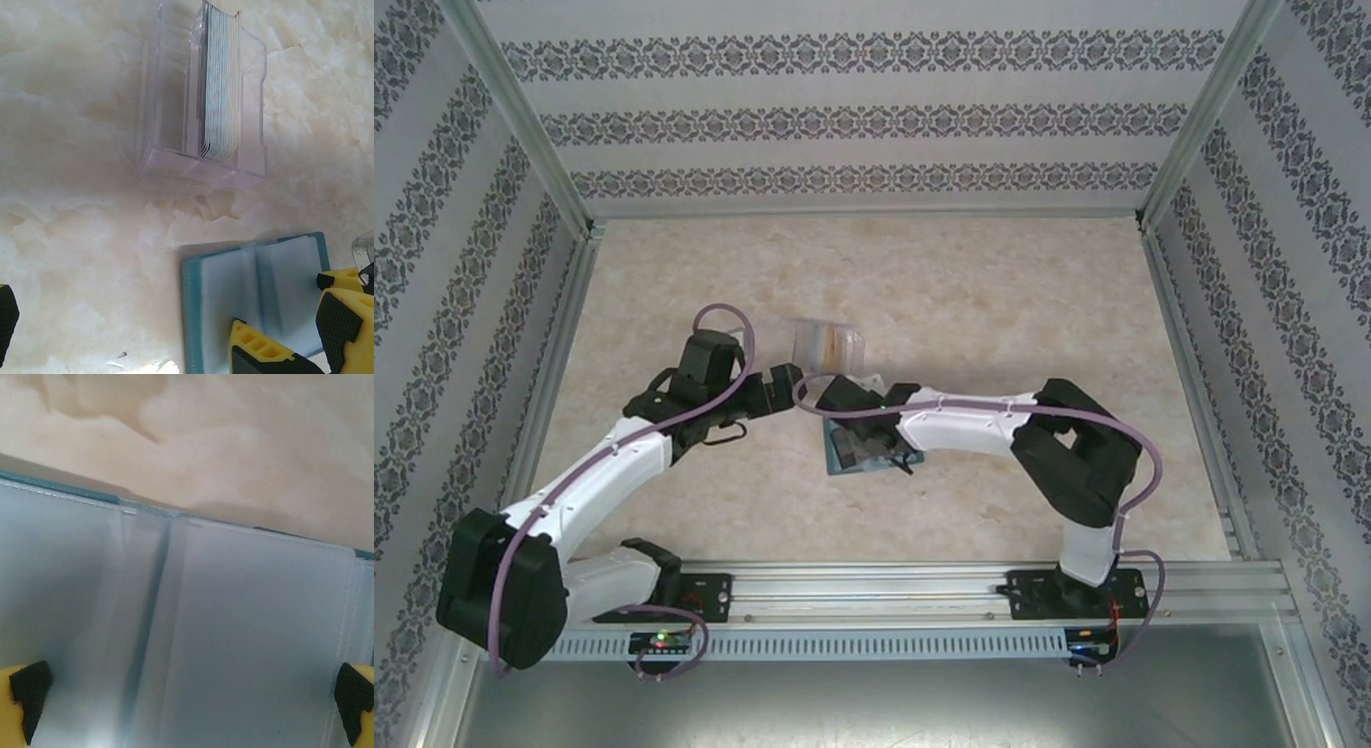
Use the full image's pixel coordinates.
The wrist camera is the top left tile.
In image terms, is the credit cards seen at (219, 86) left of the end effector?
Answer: No.
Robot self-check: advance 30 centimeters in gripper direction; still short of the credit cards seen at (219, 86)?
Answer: No.
